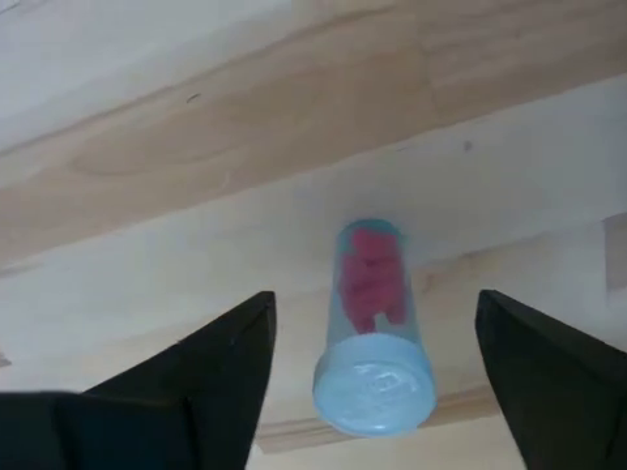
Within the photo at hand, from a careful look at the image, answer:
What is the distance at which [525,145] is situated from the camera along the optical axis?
131mm

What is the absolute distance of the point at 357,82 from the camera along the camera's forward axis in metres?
0.12

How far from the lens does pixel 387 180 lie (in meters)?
0.14

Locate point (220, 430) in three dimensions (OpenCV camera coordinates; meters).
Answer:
(-0.016, 0.033, 0.074)

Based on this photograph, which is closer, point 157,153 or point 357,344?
point 357,344

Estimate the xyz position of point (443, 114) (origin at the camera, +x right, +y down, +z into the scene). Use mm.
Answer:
(39, -36, 128)

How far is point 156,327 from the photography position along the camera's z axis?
184 millimetres

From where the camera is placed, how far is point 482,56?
0.12 meters

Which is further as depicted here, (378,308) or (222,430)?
(378,308)

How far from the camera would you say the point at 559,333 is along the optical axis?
0.08 metres

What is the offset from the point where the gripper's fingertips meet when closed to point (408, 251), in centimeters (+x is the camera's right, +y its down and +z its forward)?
(1.9, -1.3, 4.5)

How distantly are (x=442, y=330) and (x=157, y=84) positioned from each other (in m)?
0.14

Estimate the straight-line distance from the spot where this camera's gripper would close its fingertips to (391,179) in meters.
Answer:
0.05

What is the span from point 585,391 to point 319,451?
0.608 ft

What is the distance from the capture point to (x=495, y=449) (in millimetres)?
212

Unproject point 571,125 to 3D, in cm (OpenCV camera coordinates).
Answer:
(7.8, -3.3, 12.6)

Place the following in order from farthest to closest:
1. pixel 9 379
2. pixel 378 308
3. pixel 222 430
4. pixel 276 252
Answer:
pixel 9 379 > pixel 276 252 > pixel 378 308 > pixel 222 430

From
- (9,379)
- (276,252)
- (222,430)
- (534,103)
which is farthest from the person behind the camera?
(9,379)

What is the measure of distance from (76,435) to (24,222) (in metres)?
0.15

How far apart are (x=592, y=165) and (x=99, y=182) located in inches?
6.38

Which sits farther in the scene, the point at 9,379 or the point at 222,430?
the point at 9,379

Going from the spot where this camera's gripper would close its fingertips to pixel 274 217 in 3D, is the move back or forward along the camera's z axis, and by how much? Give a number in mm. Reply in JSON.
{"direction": "forward", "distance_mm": 43}

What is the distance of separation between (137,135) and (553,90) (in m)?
0.13

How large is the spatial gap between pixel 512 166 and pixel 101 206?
14.0cm

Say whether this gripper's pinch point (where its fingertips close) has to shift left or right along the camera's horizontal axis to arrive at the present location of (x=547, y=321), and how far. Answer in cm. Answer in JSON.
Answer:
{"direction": "right", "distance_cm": 3.2}

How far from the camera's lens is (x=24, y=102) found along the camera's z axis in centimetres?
13.7

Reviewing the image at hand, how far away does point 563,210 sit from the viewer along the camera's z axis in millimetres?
141
